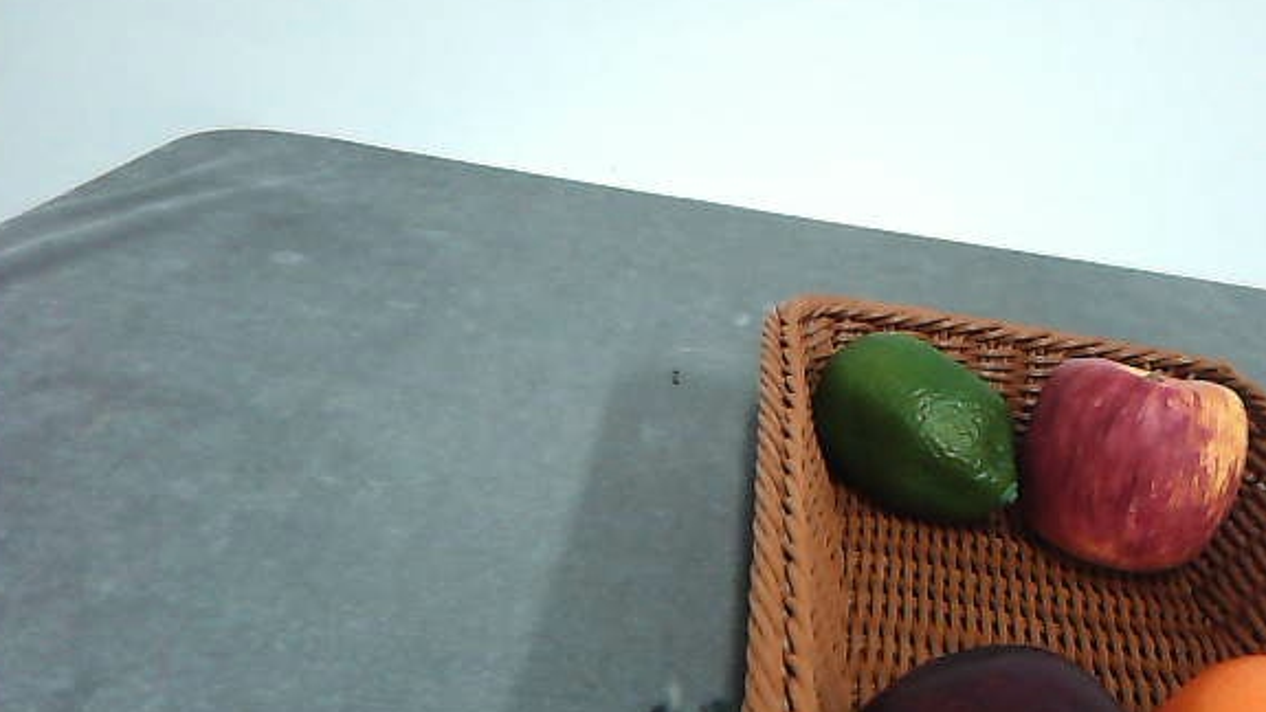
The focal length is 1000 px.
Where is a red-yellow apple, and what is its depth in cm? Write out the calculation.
Location: (1135, 451)
Opposite edges: (1110, 564), (1151, 373)
Apparent span = sqrt((1151 - 1110)**2 + (564 - 373)**2) = 195 px
True span ~ 6.5 cm
Depth = focal length * true span / apparent span = 1000 * 6.5 / 195 = 33.3 cm
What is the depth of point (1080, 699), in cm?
21.3
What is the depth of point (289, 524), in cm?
33.8
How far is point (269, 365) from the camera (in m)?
0.425
